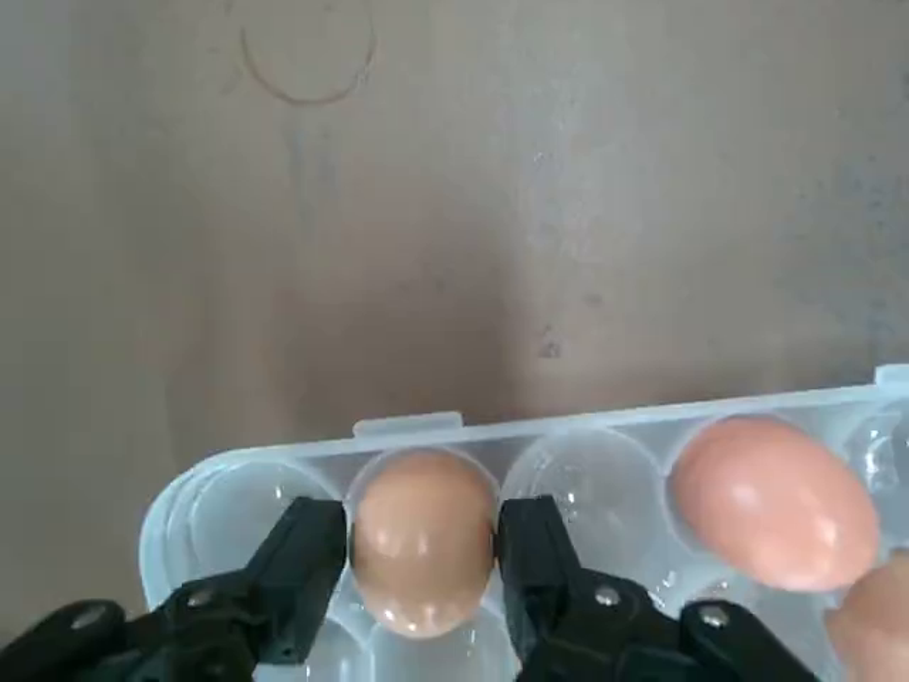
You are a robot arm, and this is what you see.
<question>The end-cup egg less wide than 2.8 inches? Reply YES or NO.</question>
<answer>YES</answer>
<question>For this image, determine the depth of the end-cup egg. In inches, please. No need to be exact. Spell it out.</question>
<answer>five inches</answer>
